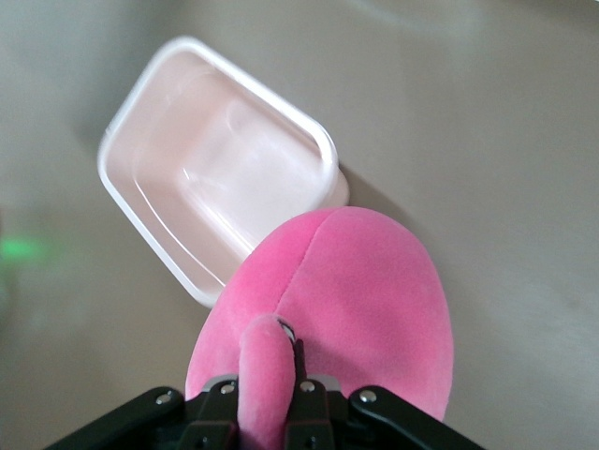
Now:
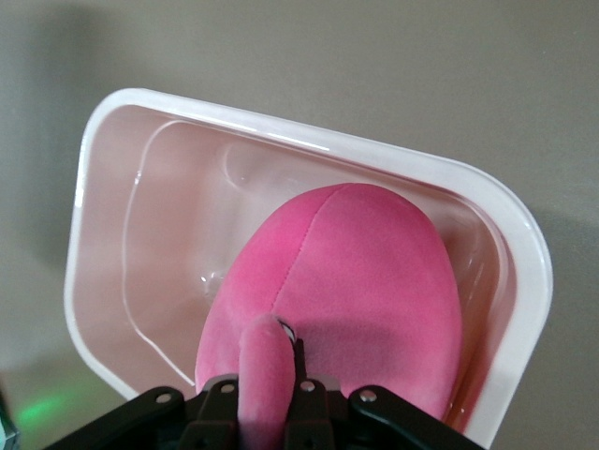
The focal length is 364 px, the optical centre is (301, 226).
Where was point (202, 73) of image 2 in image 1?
[238, 53]
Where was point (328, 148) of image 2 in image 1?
[272, 103]
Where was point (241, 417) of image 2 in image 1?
on the gripper
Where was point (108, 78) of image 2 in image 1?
[178, 31]
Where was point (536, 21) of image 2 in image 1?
[415, 94]
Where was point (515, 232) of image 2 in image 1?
[323, 155]
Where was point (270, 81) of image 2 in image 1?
[275, 73]
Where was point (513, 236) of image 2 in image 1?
[322, 157]
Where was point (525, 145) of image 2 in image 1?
[388, 156]
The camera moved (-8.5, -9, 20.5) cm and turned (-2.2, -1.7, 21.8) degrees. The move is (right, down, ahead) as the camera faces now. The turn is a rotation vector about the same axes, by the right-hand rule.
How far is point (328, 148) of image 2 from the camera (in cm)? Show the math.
In image 1: (272, 103)
Lens distortion: small
Corrected for the turn = (272, 103) rotated by (2.2, 1.7, -21.8) degrees = (236, 106)
Disparity in x = 236 - 328 = -92 px
Pixels from centre = 236 - 301 = -65 px
Depth = (focal length · move right - pixels from centre · move ahead) / disparity = (364 · (-8.5) - (-65) · 20.5) / (-92) = (-3094 - (-1332.5)) / (-92) = -1761.5 / (-92) = 19.1 cm
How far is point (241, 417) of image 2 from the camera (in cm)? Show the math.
In image 1: it moves with the camera, so can't triangulate
Depth by eye ≈ 10.2 cm
